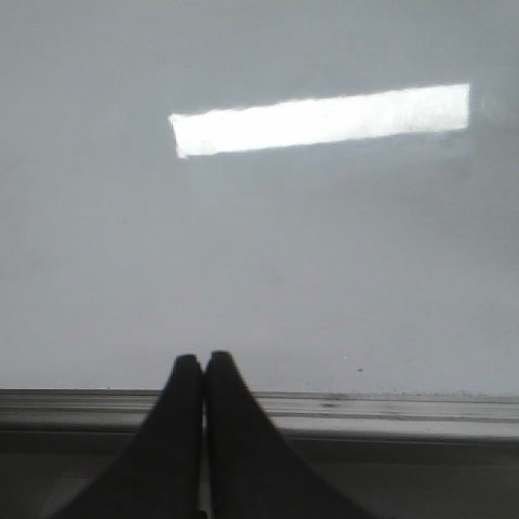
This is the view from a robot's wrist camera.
Relative to my fingers, the rail at [394, 410] is on my right.
The forward distance from the fingertips along the gripper's axis to the whiteboard at [16, 216] is 19.8cm.
For alignment with the whiteboard at [16, 216], the direction of travel is left.
The up/down move of the end effector in its own frame that lines it up with the rail at [394, 410] is 8.7cm down.
